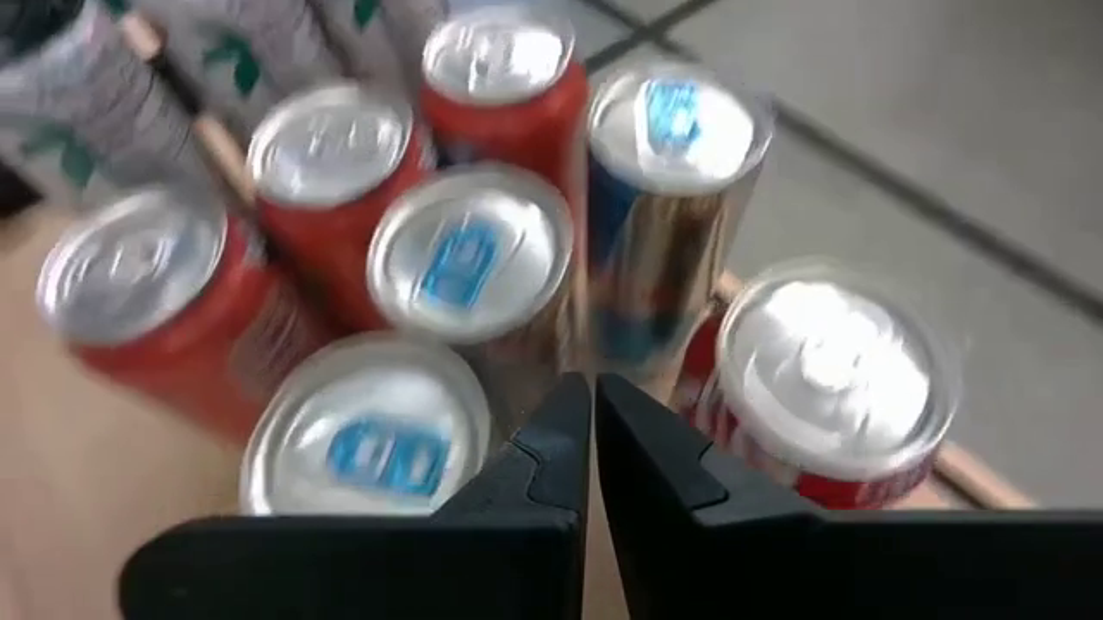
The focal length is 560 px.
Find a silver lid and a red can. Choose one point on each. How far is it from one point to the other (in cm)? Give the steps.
Silver lid: pixel (131, 264), depth ≈ 16.3 cm
Red can: pixel (342, 154), depth ≈ 18.1 cm
Offset across the image ≈ 6.7 cm
Depth offset = 18.1 − 16.3 = 1.8 cm
Straight-line distance = √(offset across the image² + depth offset²) = √(6.7² + 1.8²) = 6.9 cm
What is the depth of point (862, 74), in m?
1.699
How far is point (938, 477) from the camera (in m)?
0.248
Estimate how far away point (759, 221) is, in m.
1.445
